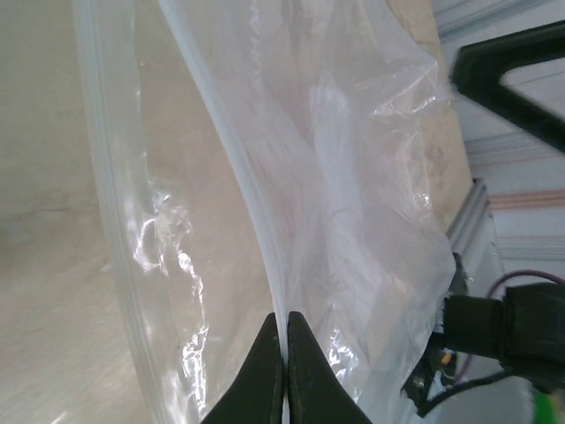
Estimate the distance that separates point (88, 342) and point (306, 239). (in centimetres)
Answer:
14.5cm
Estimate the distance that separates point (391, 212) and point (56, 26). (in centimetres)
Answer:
30.1cm
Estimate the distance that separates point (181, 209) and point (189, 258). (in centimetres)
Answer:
2.6cm
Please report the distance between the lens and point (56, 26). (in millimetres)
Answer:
144mm
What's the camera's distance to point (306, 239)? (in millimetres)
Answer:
244mm
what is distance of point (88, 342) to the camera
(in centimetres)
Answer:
14.6cm
